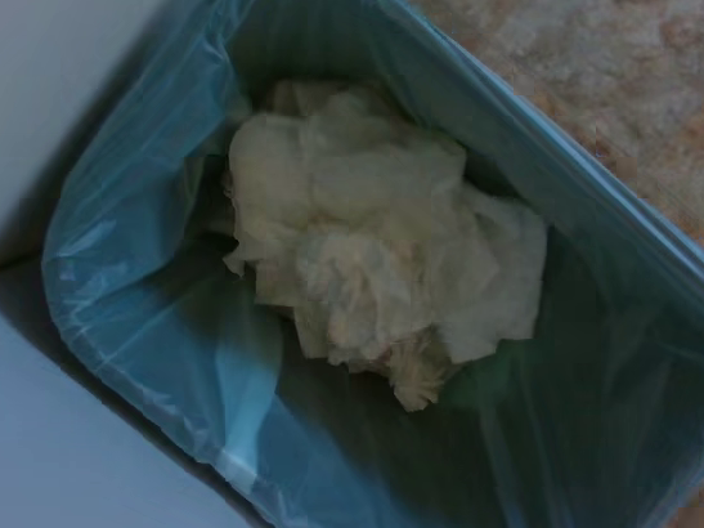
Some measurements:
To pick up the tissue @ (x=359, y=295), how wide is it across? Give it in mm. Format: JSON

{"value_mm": 267}

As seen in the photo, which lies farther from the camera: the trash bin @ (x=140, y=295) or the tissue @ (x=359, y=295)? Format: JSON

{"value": "tissue"}

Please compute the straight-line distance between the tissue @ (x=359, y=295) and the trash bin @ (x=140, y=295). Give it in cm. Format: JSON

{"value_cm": 17.8}

